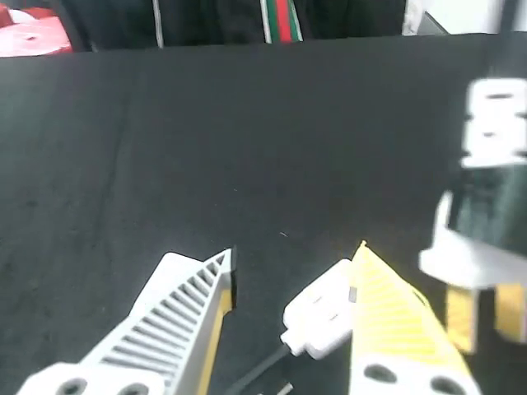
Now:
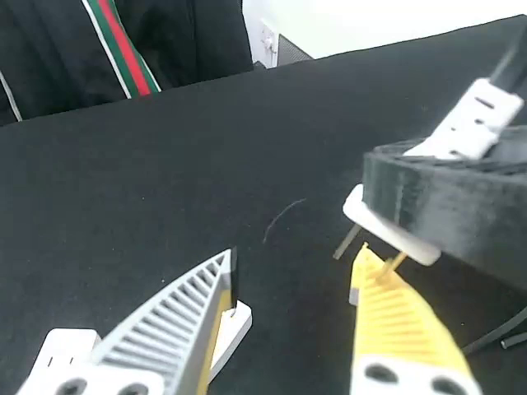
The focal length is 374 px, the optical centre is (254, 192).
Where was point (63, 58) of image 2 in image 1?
out of view
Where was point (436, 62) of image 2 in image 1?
out of view
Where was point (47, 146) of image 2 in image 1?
[185, 75]
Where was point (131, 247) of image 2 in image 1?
[254, 193]
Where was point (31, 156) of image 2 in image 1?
[169, 82]
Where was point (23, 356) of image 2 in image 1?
[138, 274]
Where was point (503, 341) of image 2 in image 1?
out of view
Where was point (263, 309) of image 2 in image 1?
hidden
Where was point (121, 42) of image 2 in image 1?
out of view
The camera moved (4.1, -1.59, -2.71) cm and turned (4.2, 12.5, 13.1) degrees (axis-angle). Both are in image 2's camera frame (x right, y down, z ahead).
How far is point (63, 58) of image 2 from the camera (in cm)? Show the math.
Match in image 1: out of view, so can't triangulate
Depth ≈ 43.5 cm
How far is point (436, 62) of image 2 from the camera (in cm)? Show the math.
Match in image 1: out of view, so can't triangulate
Depth ≈ 51.6 cm
